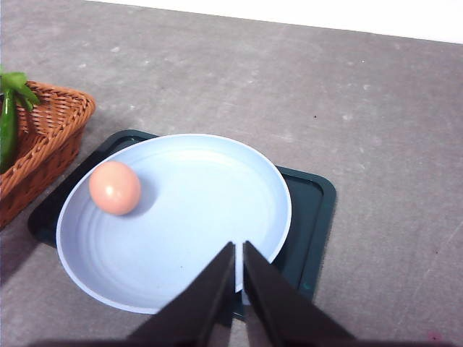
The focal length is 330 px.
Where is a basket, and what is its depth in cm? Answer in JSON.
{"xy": [51, 115], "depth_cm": 37.5}
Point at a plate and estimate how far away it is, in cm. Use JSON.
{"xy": [213, 191], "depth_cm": 32.3}
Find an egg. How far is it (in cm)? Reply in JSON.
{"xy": [114, 187], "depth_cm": 28.1}
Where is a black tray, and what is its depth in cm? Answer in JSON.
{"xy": [298, 262], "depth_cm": 27.4}
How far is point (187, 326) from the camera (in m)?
0.069
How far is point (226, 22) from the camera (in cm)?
63.5
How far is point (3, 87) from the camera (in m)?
0.352
